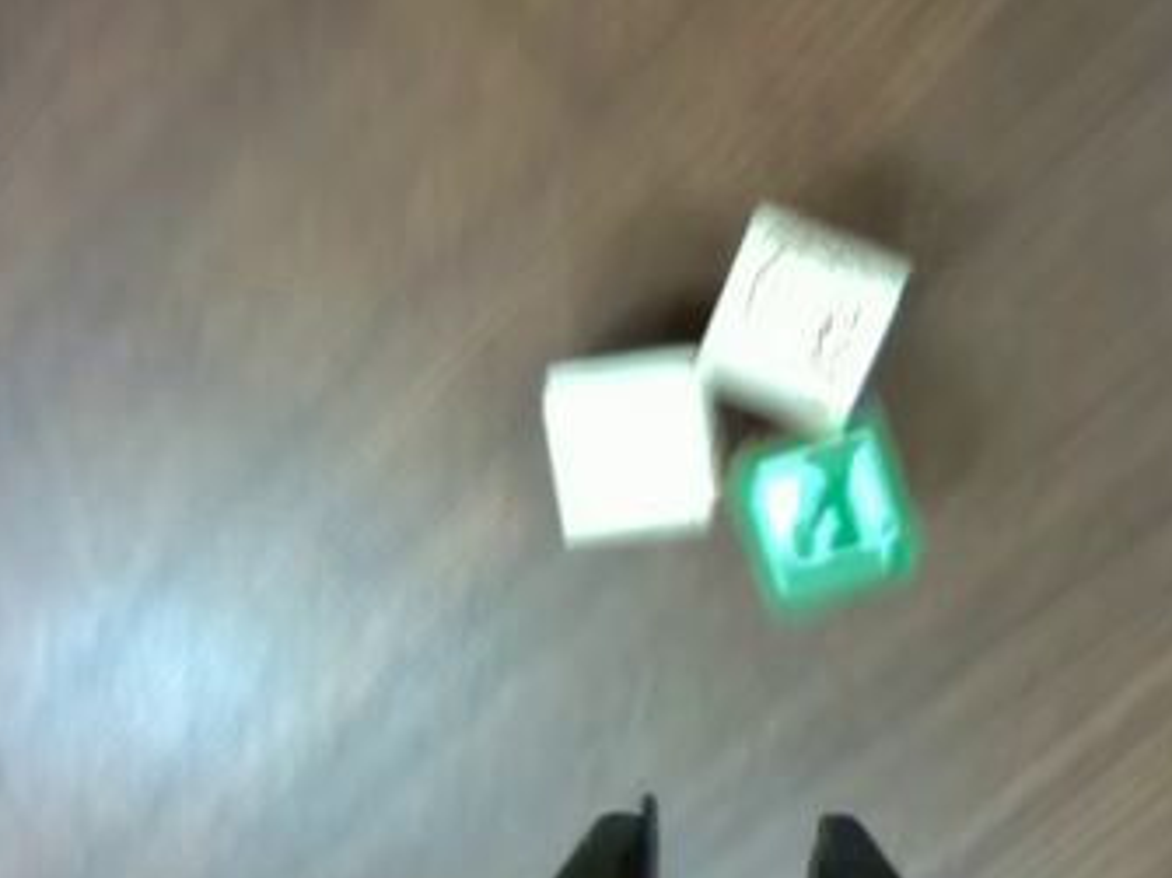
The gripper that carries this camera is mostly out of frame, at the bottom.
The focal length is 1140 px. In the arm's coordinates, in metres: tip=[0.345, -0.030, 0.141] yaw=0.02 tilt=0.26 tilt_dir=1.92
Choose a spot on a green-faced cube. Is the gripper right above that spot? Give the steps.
Green-faced cube: pixel (823, 508)
Going straight down, the gripper lands at: (788, 516)
Gap right in the image: about 0.007 m
Gap up in the image: about 0.001 m
Image right, in the arm's axes = (cos(yaw), sin(yaw)) = (cos(0.02), sin(0.02)) = (1.000, 0.020)
Image up, in the arm's axes = (-sin(yaw), cos(yaw)) = (-0.020, 1.000)
Move = gap right * image right + gap up * image up = 0.007 * (1.000, 0.020) + 0.001 * (-0.020, 1.000) = (0.007, 0.001) m
New position = tip + move = (0.345, -0.030) + (0.007, 0.001) = (0.352, -0.029) m
Length of the move = sqrt(0.007^2 + 0.001^2) = 0.007 m
Lined up (within 0.02 m)? 0.007 < 0.02, so yes
